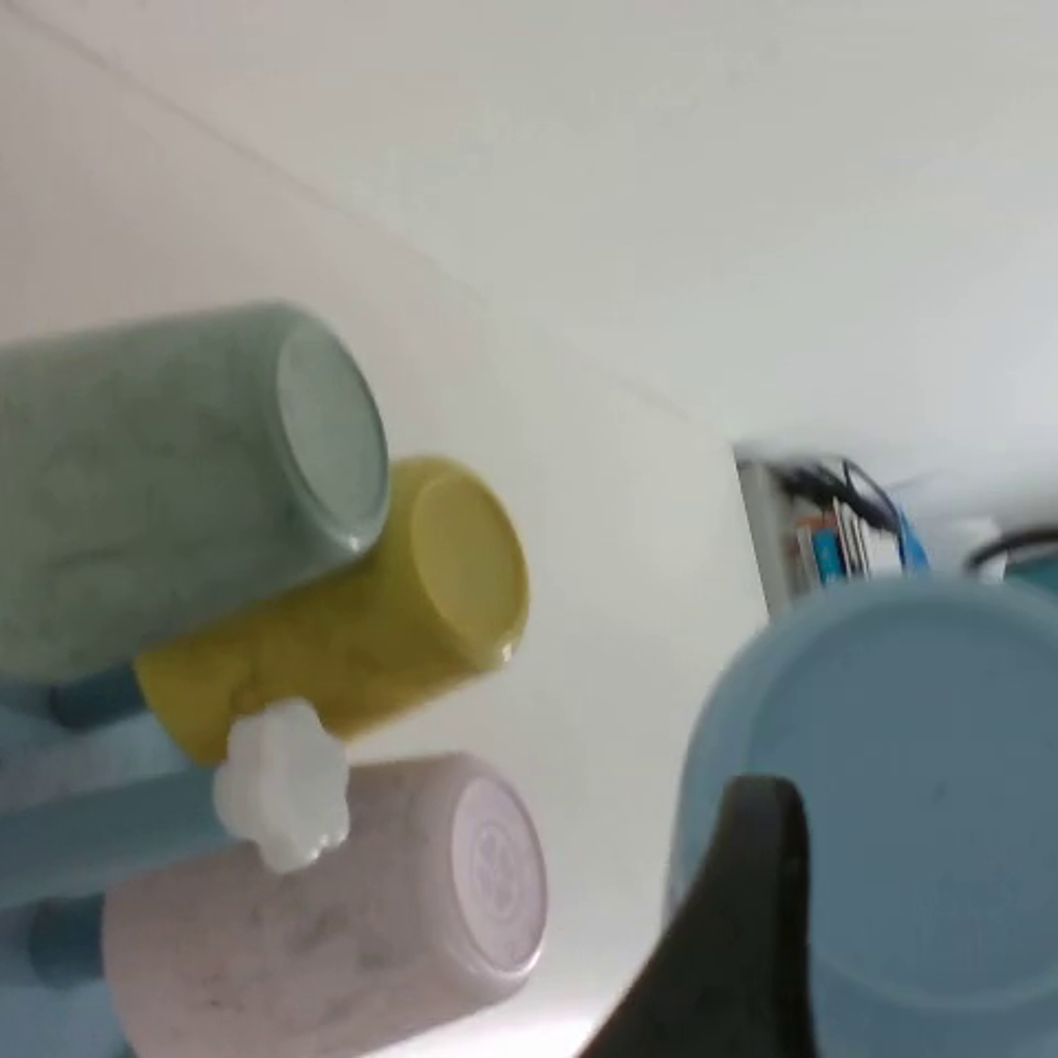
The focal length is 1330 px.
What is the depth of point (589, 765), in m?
0.727
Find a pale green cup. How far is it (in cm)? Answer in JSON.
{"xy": [157, 483], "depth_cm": 27.4}
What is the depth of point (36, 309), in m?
0.450
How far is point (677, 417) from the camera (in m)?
1.029
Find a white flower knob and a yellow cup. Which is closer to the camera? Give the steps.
White flower knob: pixel (283, 783), depth ≈ 26.0 cm
Yellow cup: pixel (353, 620), depth ≈ 32.2 cm
Compare the depths: 26.0 < 32.2
Answer: white flower knob
